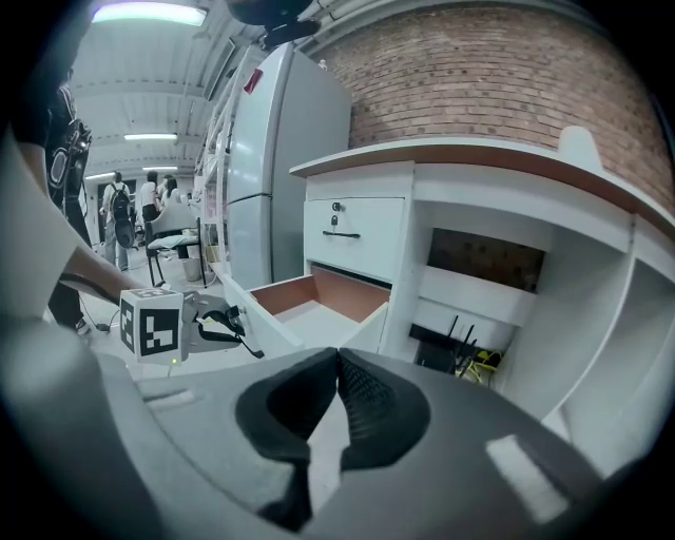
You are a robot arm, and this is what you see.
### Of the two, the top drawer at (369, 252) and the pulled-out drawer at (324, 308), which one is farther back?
pulled-out drawer

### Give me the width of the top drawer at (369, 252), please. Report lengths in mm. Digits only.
176

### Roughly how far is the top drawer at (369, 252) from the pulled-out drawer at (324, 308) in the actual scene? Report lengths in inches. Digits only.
10.2

